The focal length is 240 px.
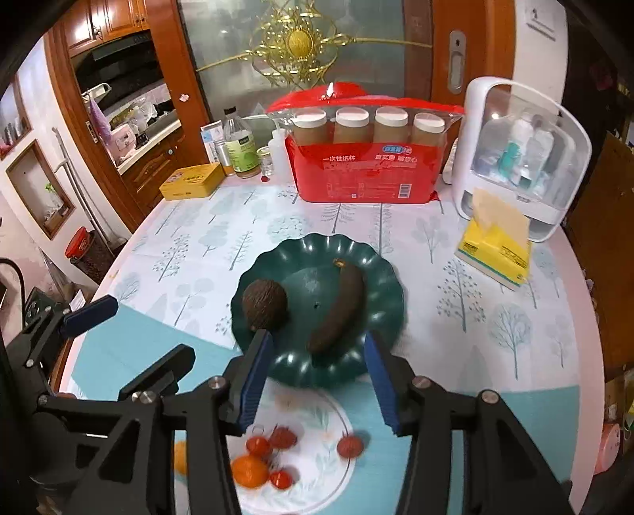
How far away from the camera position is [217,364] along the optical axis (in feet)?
1.01

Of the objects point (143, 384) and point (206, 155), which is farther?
point (206, 155)

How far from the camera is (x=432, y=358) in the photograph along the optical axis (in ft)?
0.93

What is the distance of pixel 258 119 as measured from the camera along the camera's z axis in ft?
1.58

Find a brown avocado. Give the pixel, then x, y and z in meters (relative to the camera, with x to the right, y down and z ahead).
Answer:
(264, 303), at (-0.067, 0.039, 0.297)

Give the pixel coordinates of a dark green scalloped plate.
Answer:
(380, 285)

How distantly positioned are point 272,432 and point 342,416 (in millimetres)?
90

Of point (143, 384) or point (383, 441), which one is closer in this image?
point (143, 384)

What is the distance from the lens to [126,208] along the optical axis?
0.99m

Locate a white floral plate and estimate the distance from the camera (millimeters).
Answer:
(329,472), 215 millimeters

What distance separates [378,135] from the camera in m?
0.35

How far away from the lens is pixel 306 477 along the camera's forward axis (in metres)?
0.21

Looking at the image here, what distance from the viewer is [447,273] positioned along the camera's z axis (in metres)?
0.35

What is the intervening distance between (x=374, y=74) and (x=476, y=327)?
1.862ft

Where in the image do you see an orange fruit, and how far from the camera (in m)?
(250,470), 0.193 m

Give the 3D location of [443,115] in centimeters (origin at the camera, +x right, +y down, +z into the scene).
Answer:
(21.3, -26.7, 30.6)

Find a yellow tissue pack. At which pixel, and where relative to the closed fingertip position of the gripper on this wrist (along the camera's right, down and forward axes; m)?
(495,246), offset (0.281, -0.079, 0.179)

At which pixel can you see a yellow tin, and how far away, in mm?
[192,180], 544 mm

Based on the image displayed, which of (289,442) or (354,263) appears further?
(354,263)

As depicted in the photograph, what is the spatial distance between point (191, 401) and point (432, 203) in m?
0.52

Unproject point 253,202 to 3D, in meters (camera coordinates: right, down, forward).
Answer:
(-0.148, -0.160, 0.520)

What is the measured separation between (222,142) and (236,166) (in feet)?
0.27

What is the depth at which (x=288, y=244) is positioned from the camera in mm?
394
